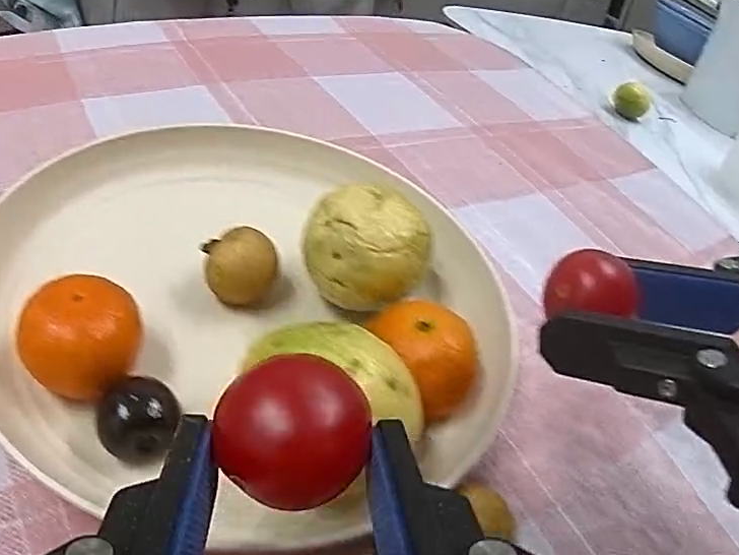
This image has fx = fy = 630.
Query: Someone wants to drag the tomato at 293,423 to the cream plate at 130,206. Do they drag it right or left in the picture?
Result: left
Query: What is the depth of the cream plate at 130,206 relative to the tomato at 293,423, as seen from the camera: closer or farther?
Result: farther
Query: To put the tomato at 293,423 at the cream plate at 130,206, which way in the frame must it move? Answer with up or down.
Result: up
Query: Assess: is the tomato at 293,423 too wide for a finger spread of 2 in? (Y/N)
Result: N
